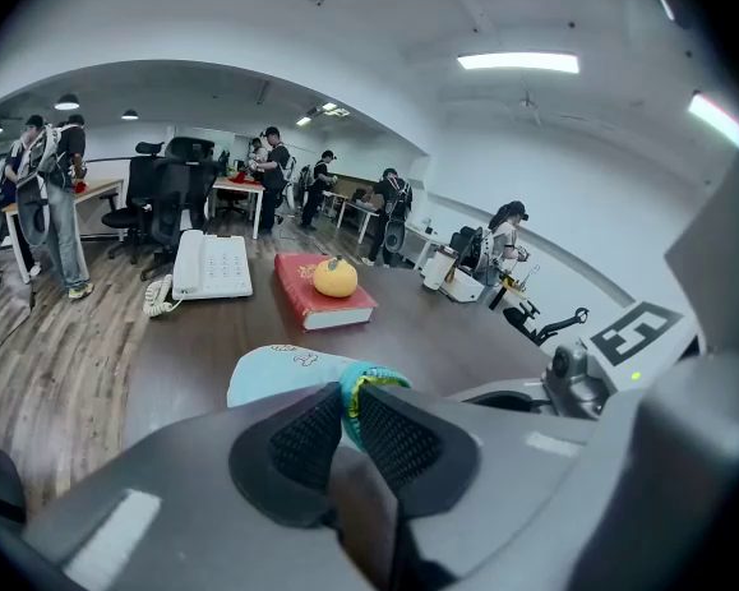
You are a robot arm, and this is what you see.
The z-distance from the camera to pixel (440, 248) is 73cm.
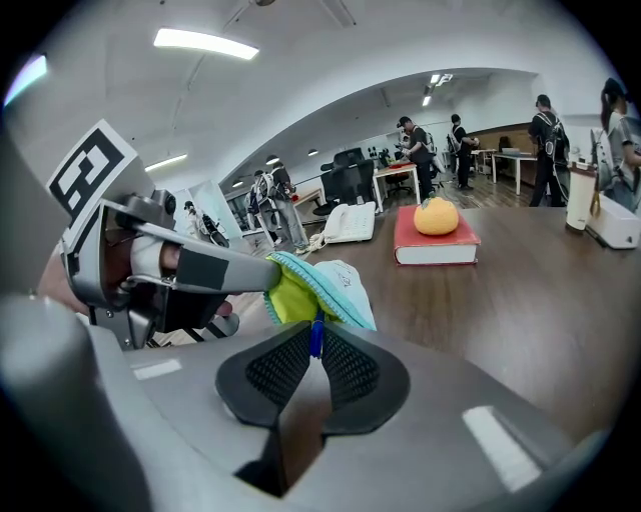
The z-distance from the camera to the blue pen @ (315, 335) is 10cm.
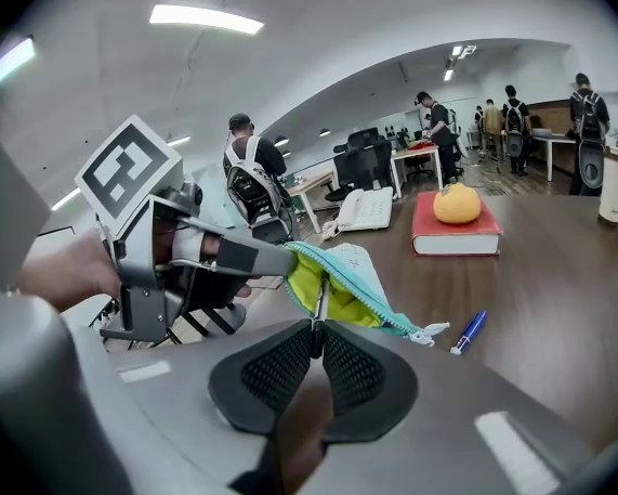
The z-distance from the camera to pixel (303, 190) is 227cm.
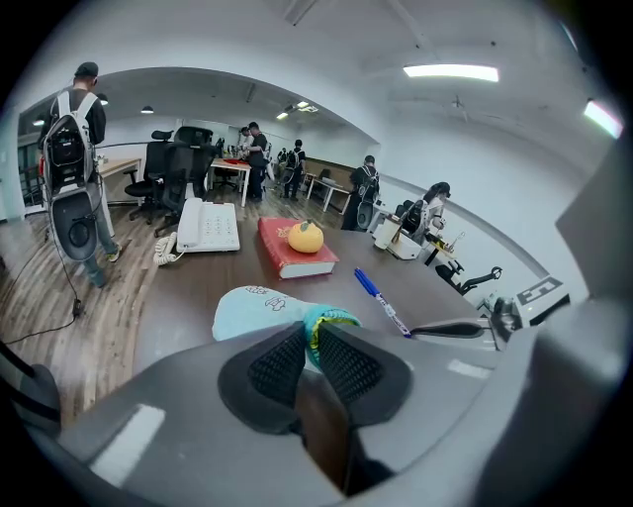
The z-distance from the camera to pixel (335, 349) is 9cm.
